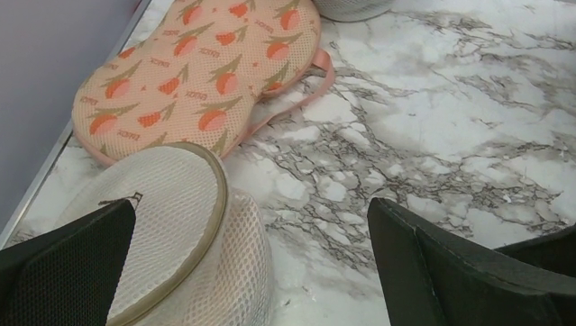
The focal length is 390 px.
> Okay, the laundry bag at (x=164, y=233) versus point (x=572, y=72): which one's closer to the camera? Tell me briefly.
It looks like the laundry bag at (x=164, y=233) is nearer.
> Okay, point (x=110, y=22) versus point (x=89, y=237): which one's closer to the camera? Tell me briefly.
It looks like point (x=89, y=237) is nearer.
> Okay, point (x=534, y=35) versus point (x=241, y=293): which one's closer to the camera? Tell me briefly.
It looks like point (x=241, y=293) is nearer.
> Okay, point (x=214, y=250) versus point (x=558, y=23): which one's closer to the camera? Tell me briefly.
It looks like point (x=214, y=250) is nearer.
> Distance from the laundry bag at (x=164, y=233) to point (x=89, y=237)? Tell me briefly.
Just about 15.1 centimeters.
